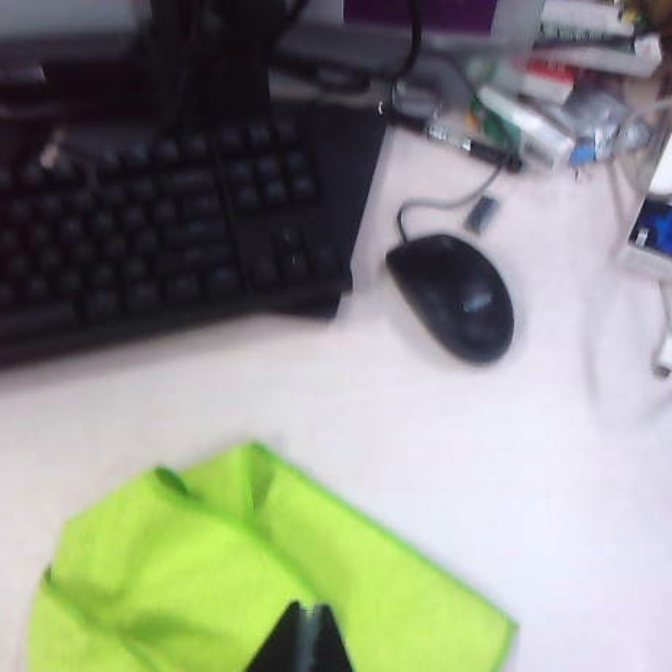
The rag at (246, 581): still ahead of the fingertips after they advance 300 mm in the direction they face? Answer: No
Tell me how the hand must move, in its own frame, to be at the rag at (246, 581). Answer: Left by 0.056 m; down by 0.183 m; forward by 0.167 m
